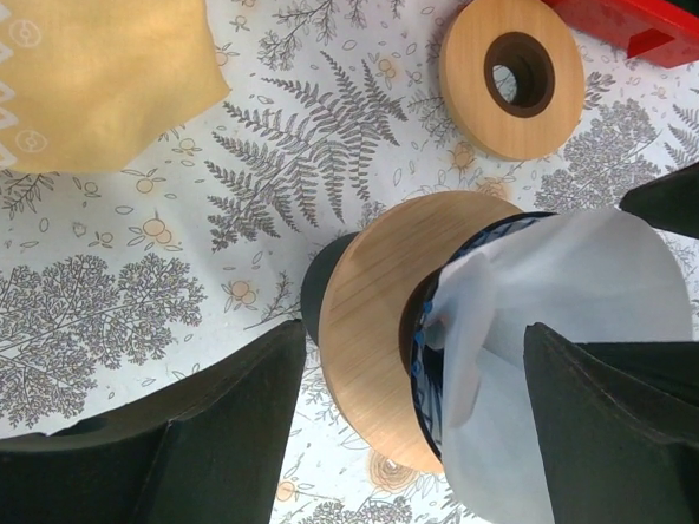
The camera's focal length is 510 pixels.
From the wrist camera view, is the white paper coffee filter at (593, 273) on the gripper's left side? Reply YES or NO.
NO

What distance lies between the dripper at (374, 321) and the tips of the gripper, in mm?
51

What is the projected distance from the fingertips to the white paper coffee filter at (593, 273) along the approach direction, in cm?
1.6

